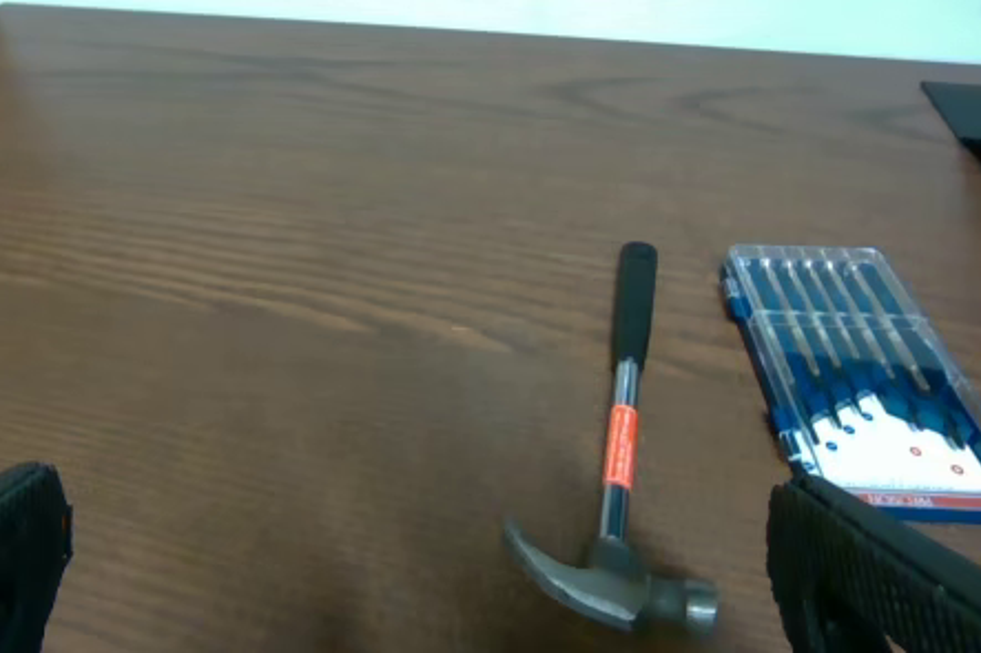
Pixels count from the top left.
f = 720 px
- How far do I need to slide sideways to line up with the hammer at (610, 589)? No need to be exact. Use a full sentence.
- The lateral offset of the hammer at (610, 589) from the gripper fingertips is 6 cm right.
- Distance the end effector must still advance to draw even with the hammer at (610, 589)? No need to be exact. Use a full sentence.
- The forward distance from the fingertips along the tool axis to the hammer at (610, 589) is 8 cm.
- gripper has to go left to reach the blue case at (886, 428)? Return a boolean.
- False
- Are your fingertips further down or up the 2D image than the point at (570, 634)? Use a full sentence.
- In the 2D image, the fingertips appear further up.
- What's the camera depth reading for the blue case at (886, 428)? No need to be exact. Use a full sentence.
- The depth of the blue case at (886, 428) is 26 cm.
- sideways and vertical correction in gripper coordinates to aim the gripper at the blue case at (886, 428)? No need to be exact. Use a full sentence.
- In the gripper's own frame, pointing the fingers straight at the blue case at (886, 428) calls for a shift of 17 cm right and 10 cm down.
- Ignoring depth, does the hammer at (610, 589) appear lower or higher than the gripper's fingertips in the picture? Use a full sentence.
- In the picture, the hammer at (610, 589) appears lower than the gripper's fingertips.
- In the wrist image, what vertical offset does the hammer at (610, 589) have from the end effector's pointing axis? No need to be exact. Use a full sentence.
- In the wrist camera image, the vertical offset of the hammer at (610, 589) from the gripper's pointing line is 11 cm down.
